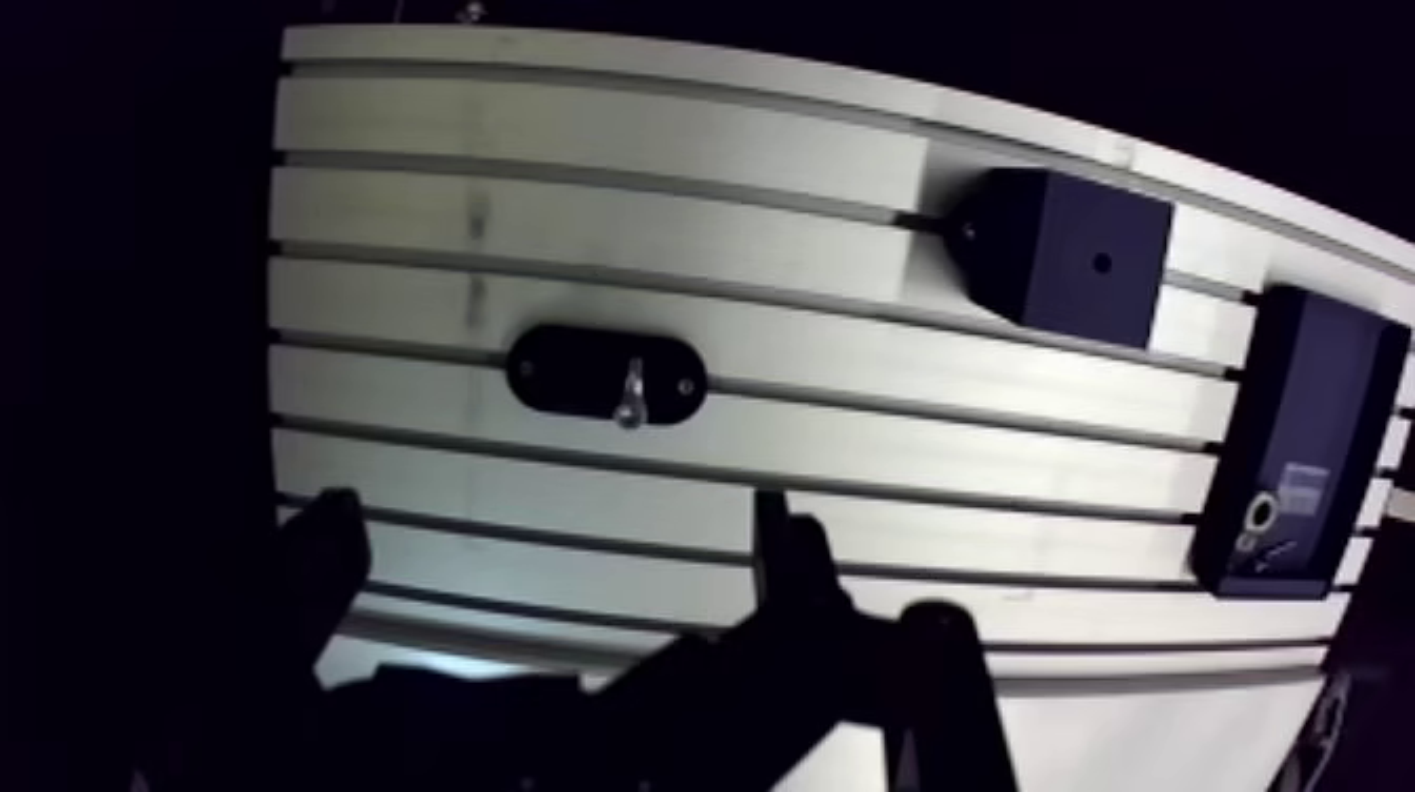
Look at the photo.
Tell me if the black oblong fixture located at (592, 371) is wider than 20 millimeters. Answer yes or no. yes
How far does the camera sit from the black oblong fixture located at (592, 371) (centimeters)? 40.8
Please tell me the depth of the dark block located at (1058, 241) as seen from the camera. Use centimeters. 33.5
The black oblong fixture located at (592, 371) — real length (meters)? 0.104
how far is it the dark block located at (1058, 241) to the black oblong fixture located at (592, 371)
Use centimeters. 23.6
